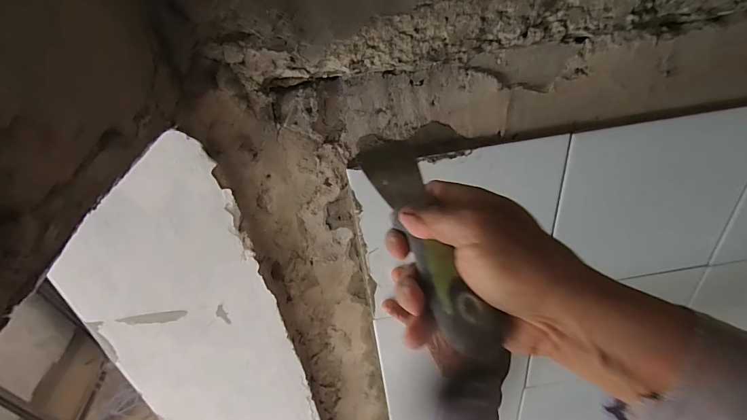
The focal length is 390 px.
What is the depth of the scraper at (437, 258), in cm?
24.9
